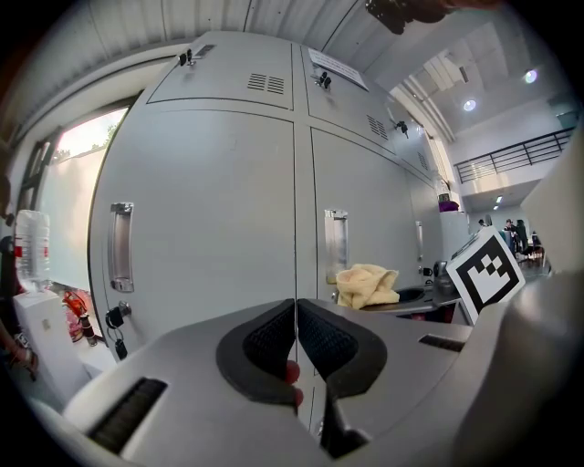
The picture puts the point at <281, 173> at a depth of 6.8 in.
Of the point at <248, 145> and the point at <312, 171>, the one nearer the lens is the point at <248, 145>.
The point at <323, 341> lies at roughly 2.8 in from the camera.
